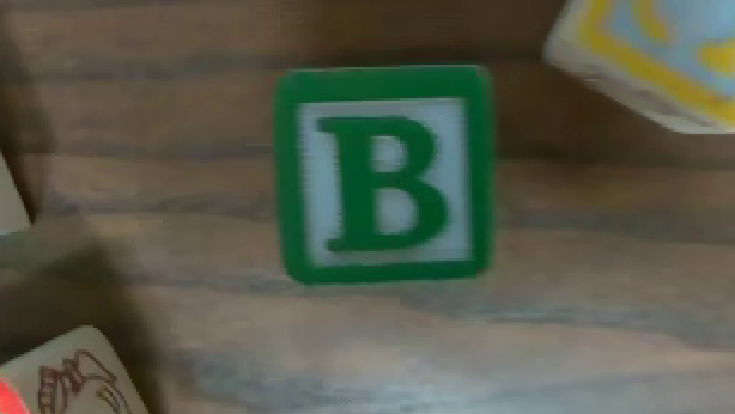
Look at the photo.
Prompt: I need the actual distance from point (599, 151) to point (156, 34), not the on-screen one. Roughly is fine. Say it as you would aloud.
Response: Eight centimetres.

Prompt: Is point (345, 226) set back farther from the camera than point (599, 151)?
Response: No.

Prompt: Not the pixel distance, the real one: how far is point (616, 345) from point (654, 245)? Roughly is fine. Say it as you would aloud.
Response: Two centimetres.

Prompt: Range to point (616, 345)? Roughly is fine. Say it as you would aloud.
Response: Fourteen centimetres.

